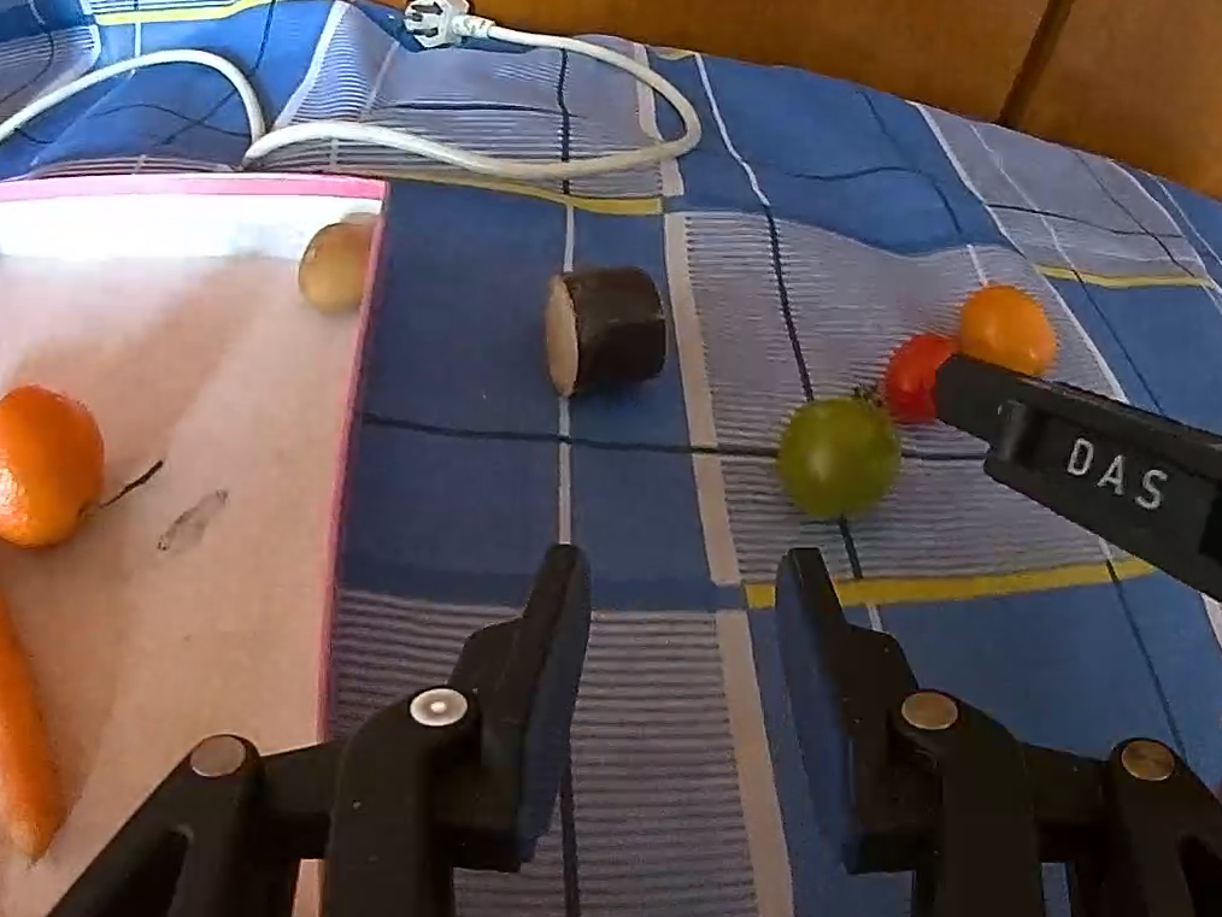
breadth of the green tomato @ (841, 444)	3 cm
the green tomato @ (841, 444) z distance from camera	19 cm
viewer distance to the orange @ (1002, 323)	24 cm
